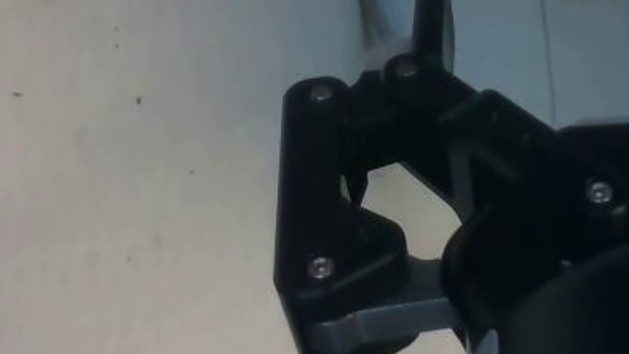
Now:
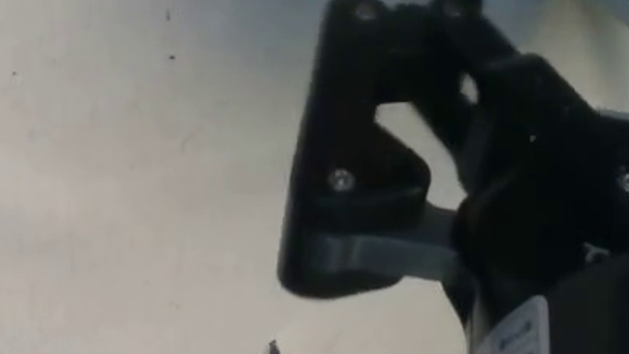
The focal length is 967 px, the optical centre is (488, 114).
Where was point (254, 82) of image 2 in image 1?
[23, 262]
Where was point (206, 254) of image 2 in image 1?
out of view
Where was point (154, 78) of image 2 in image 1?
out of view
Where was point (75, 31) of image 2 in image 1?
out of view
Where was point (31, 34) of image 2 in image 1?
out of view
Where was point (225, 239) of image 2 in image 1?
out of view
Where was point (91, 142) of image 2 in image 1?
out of view
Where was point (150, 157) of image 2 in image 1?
out of view
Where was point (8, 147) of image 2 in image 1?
out of view
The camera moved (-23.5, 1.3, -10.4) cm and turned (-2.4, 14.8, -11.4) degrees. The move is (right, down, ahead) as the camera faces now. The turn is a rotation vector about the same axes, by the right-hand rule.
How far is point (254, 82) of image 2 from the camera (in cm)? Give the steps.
In image 1: (23, 262)
Lens distortion: small
Corrected for the turn = (23, 262) rotated by (2.4, -14.8, 11.4) degrees = (-355, 105)
Shift in x = -355 - 254 = -609 px
Pixels from centre = -355 - 488 = -843 px
Depth = (focal length * move right - pixels from centre * move ahead) / shift = (967 * (-23.5) - (-843) * (-10.4)) / (-609) = (-22724.5 - 8767.2) / (-609) = -31491.7 / (-609) = 51.7 cm
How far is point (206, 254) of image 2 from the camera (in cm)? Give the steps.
In image 1: out of view, so can't triangulate
Depth ~ 58.5 cm
